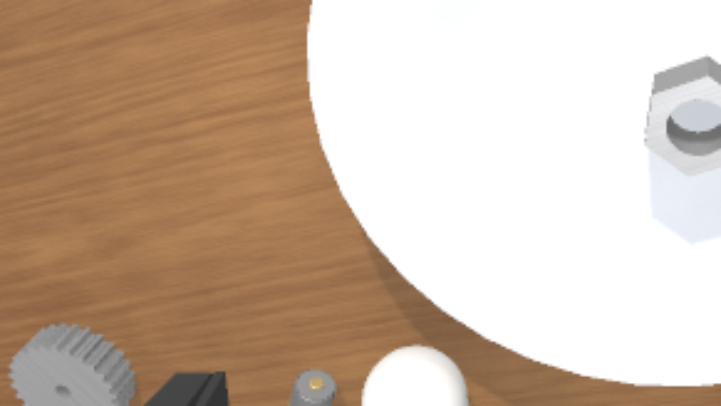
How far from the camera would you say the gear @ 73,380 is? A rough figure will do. 352mm
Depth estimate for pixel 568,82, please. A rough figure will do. 235mm
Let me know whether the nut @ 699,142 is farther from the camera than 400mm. nope
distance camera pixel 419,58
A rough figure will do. 240mm
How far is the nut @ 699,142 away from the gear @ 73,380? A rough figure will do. 241mm
